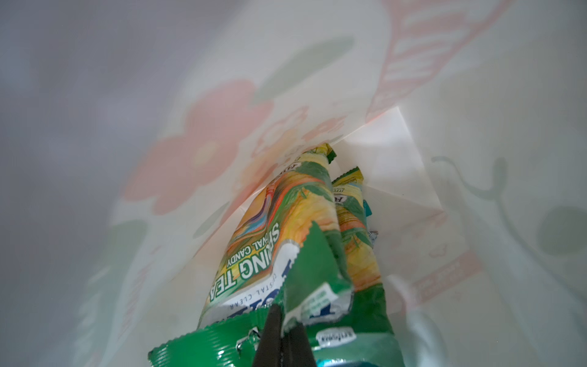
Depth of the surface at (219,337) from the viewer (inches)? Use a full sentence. The surface at (219,337) sits 4.4 inches from the camera.
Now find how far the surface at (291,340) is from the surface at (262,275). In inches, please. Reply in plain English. Straight-line distance, the surface at (262,275) to the surface at (291,340): 2.1 inches.
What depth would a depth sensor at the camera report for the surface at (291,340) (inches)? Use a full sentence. The surface at (291,340) has a depth from the camera of 2.8 inches.
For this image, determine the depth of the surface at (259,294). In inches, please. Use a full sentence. Measured from the camera, the surface at (259,294) is 4.6 inches away.
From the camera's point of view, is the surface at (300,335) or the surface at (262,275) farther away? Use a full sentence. Out of the surface at (262,275) and the surface at (300,335), the one further from the camera is the surface at (262,275).
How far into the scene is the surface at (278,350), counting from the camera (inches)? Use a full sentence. From where the picture was taken, the surface at (278,350) is about 2.7 inches away.
